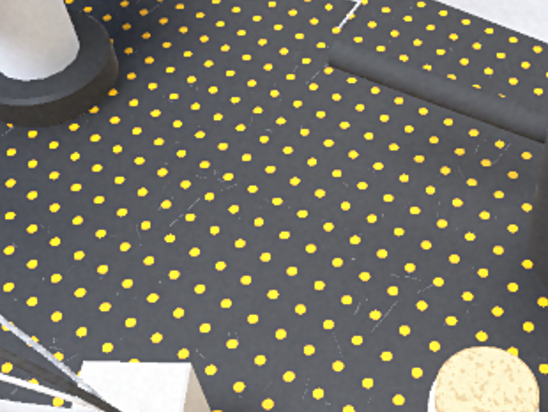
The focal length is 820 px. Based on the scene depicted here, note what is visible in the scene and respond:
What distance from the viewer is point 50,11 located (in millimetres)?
749

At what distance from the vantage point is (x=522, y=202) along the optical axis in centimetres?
68.0

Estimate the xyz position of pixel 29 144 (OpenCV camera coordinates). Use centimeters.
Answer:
(-22.0, -5.4, 78.1)

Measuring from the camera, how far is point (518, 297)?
2.037 feet

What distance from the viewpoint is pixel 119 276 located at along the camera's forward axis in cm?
67.6

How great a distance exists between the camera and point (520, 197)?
684 mm

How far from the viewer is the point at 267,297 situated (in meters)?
0.65

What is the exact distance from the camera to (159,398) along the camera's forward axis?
494 mm

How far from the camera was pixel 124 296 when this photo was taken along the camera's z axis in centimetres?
66.3

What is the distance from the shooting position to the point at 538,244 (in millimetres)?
615
